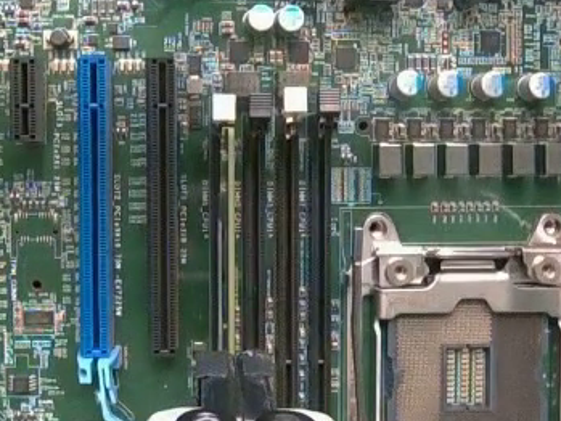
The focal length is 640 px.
Work out how far pixel column 515, row 179 is from the camera's viewpoint. Answer in cm.
=> ~21 cm
Work out how far pixel column 399, row 261 is from the camera's viewpoint. Answer in cm.
=> ~20 cm
the depth at pixel column 542, row 34 (cm)?
=> ~21 cm
I need to know: is pixel column 161, row 352 over 47 cm from the camera? Reply YES or NO.
=> NO
Estimate the distance that separates pixel column 542, row 34 and pixel column 164, row 151. Answer in cm.
=> ~13 cm
